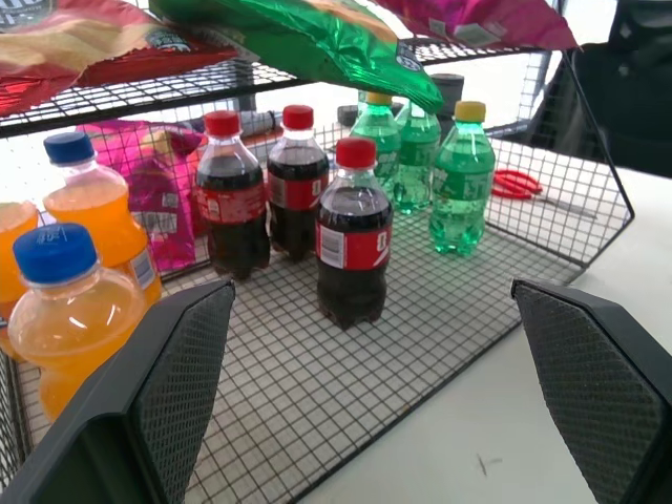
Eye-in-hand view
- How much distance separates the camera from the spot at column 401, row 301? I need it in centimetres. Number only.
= 38.6
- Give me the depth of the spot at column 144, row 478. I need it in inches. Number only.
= 2.4
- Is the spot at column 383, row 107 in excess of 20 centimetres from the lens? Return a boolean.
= true
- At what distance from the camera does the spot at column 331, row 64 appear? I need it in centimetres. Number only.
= 18.8
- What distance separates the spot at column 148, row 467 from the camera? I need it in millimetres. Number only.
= 61
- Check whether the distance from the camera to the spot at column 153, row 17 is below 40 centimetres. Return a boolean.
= true
